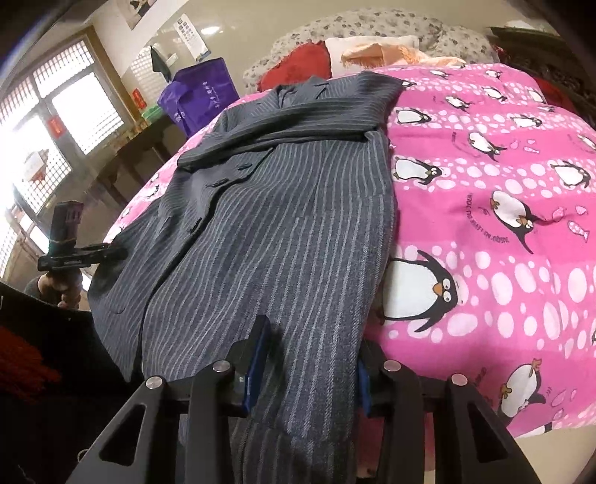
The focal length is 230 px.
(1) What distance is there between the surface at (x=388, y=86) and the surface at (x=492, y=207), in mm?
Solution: roughly 283 mm
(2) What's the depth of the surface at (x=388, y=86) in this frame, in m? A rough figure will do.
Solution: roughly 0.27 m
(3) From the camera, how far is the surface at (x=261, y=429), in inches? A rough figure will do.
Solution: roughly 3 in
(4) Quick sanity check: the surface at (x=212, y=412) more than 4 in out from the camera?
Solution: no
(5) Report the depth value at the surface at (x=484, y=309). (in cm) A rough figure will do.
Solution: roughly 10 cm
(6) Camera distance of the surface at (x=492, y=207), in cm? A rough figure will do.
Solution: roughly 13 cm
